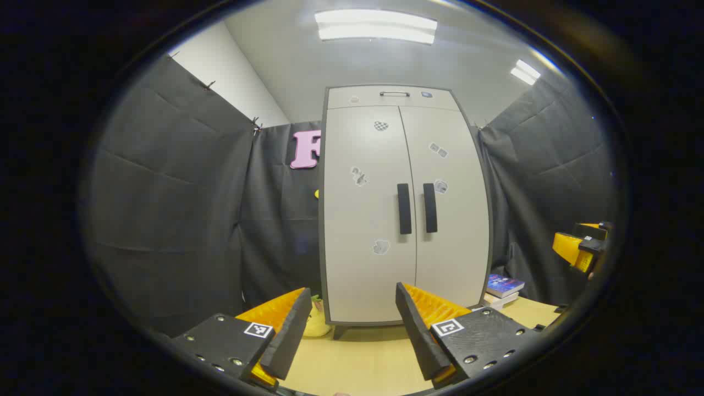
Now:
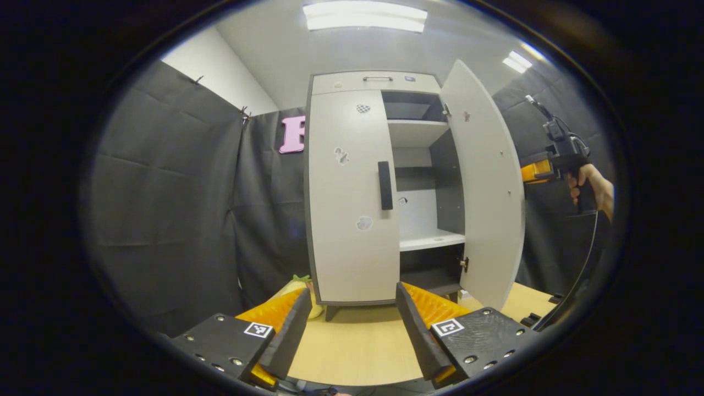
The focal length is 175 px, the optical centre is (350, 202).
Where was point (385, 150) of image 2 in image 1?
[404, 172]
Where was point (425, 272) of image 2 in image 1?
hidden
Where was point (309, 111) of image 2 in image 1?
[325, 126]
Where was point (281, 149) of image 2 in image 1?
[292, 164]
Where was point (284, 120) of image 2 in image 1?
[295, 133]
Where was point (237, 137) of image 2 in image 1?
[248, 148]
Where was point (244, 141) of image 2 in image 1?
[254, 153]
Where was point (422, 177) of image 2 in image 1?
hidden
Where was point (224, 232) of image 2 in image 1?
[230, 246]
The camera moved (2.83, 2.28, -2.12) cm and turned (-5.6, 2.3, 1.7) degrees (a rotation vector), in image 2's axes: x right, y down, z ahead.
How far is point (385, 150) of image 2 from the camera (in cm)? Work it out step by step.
In image 1: (404, 172)
Lens distortion: too large to triangulate
Estimated depth ≈ 51.2 cm
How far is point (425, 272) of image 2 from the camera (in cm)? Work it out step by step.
In image 1: hidden, so can't triangulate
Estimated depth ≈ 69.5 cm
